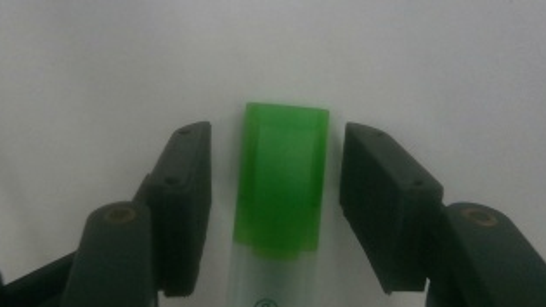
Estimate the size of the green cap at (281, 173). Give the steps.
Physical span ≈ 4.3 cm
Opposite edges: (274, 257), (288, 105)
Span in pixels = √((288 - 274)² + (257 - 105)²) = 153 px
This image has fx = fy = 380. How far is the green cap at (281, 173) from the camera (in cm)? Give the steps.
Depth = focal length · physical span / span in pixels = 380 · 4.3 / 153 = 10.7 cm
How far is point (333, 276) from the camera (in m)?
0.115
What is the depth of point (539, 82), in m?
0.114
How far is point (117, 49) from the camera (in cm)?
11.9
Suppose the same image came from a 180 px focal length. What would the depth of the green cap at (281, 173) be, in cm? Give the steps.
Depth = focal length · physical span / span in pixels = 180 · 4.3 / 153 = 5.1 cm
